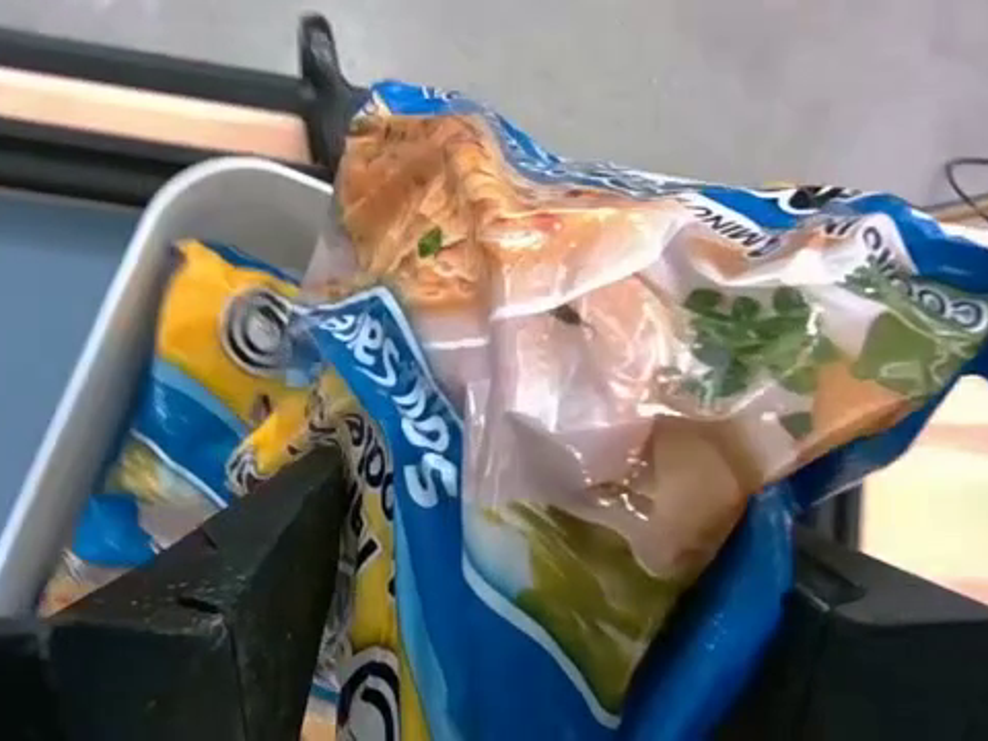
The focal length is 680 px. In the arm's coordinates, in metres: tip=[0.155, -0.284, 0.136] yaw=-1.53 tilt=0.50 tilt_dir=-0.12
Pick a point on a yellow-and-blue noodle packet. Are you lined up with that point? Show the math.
Yellow-and-blue noodle packet: pixel (641, 392)
Where the gripper would land: (493, 480)
Offset right in the image ≈ 0.008 m
Offset up in the image ≈ 0.011 m
Image right, in the arm's axes = (cos(yaw), sin(yaw)) = (cos(-1.53), sin(-1.53)) = (0.041, -0.999)
Image up, in the arm's axes = (-sin(yaw), cos(yaw)) = (0.999, 0.041)
Move = offset right · image right + offset up · image up = 0.008 · (0.041, -0.999) + 0.011 · (0.999, 0.041) = (0.011, -0.008) m
Goal = tip + move = (0.155, -0.284) + (0.011, -0.008) = (0.166, -0.292) m
Distance to move = √(0.011² + (-0.008)²) = 0.014 m
Lined up (within 0.02 m)? 0.014 < 0.02, so yes
